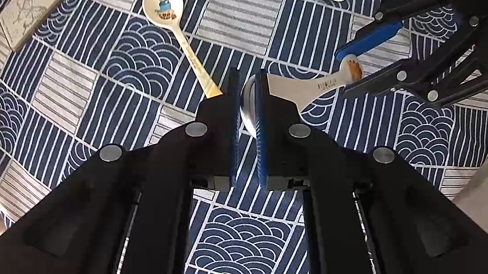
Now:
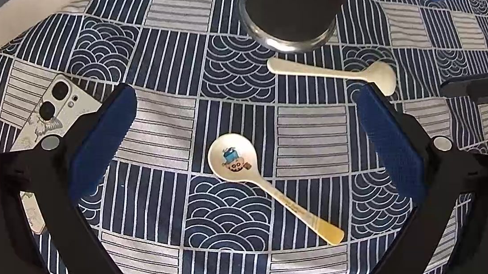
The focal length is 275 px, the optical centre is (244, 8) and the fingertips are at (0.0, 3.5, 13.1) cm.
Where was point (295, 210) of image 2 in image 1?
[196, 69]
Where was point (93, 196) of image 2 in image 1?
[60, 23]
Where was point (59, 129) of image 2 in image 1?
out of view
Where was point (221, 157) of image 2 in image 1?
[156, 4]
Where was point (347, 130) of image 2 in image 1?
[278, 17]
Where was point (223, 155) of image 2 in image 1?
[159, 4]
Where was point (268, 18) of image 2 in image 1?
out of view
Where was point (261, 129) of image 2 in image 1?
out of view
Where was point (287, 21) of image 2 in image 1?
out of view
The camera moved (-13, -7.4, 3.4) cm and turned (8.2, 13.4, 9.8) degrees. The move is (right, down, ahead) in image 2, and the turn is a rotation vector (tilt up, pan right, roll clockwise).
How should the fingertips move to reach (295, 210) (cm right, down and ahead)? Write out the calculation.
Match in image 1: (196, 69)
Lens distortion: too large to triangulate
Depth ≈ 18.5 cm
Right of the camera ≈ 4.3 cm
Down from the camera ≈ 17.2 cm
From the fingertips = (right, down, depth) − fingertips = (4.3, 17.2, 18.5) − (0.0, 3.5, 13.1) = (4.3, 13.7, 5.4) cm
Between the fingers? no
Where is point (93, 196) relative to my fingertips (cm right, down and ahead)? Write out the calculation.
Match in image 1: (60, 23)
Lens distortion: large, but it has little effect on this depth
Corrected for the turn = (60, 23) rotated by (-8.2, -13.4, -9.8) degrees = (-50, 117)
Shift in x = -50 − 93 = -143 px
Pixels from centre = -50 − 244 = -294 px
Depth = (focal length × move right − pixels from centre × move ahead) ÷ shift = (275 × (-13) − (-294) × 3.4) ÷ (-143) = (-3575 − (-999.6)) ÷ (-143) = -2575.4 ÷ (-143) = 18.0 cm
Right of the camera ≈ -13.9 cm
Down from the camera ≈ 17.4 cm
From the fingertips = (right, down, depth) − fingertips = (-13.9, 17.4, 18.0) − (0.0, 3.5, 13.1) = (-13.9, 13.9, 4.9) cm
Between the fingers? no
